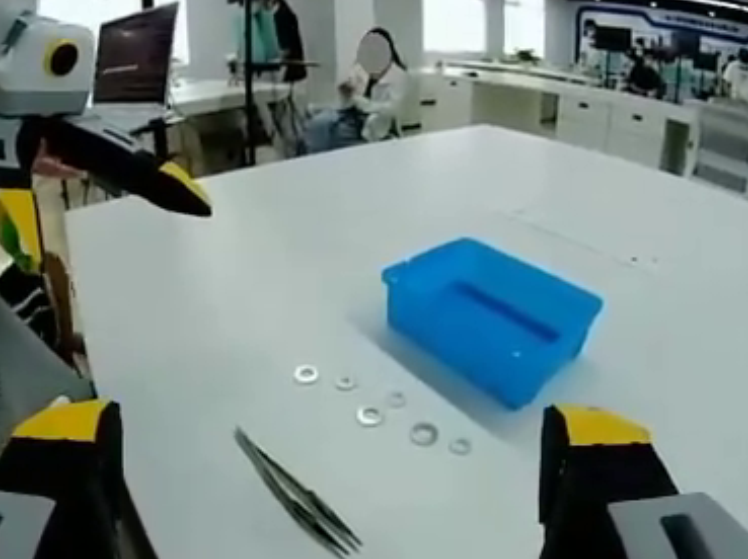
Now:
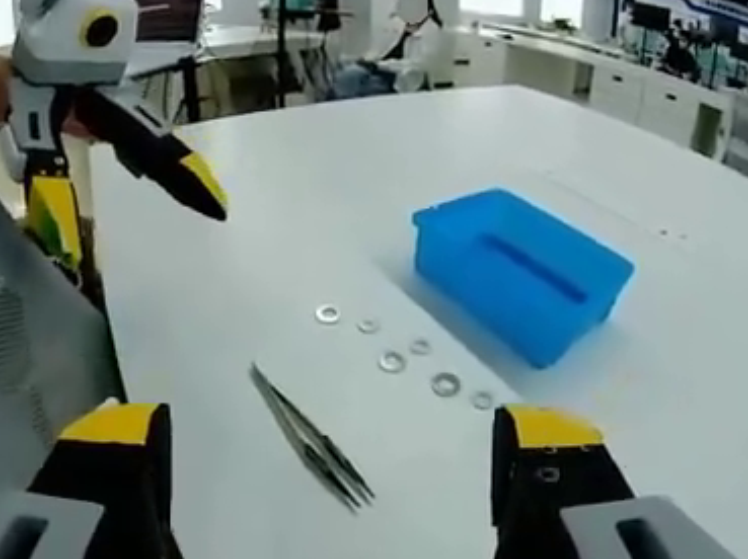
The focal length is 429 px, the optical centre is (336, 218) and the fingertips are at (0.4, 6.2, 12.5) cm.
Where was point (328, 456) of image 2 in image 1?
[314, 510]
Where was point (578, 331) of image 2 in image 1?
[551, 369]
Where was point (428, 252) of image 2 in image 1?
[400, 306]
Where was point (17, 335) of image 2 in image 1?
[1, 398]
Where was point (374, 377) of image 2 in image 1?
[353, 432]
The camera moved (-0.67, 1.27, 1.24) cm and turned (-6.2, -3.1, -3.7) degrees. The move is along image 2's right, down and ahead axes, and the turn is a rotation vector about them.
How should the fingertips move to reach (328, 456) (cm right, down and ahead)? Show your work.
In image 1: (314, 510)
Lens distortion: too large to triangulate
Estimated depth: about 21.8 cm
Right of the camera: about -0.5 cm
Down from the camera: about 13.6 cm
From the fingertips = (right, down, depth) - fingertips = (-0.5, 13.6, 21.8) - (0.4, 6.2, 12.5) = (-0.9, 7.4, 9.3) cm
Between the fingers? no
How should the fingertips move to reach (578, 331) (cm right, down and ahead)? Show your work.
In image 1: (551, 369)
Lens distortion: too large to triangulate
Estimated depth: about 25.4 cm
Right of the camera: about 16.6 cm
Down from the camera: about 7.7 cm
From the fingertips = (right, down, depth) - fingertips = (16.6, 7.7, 25.4) - (0.4, 6.2, 12.5) = (16.2, 1.5, 12.9) cm
Between the fingers? no
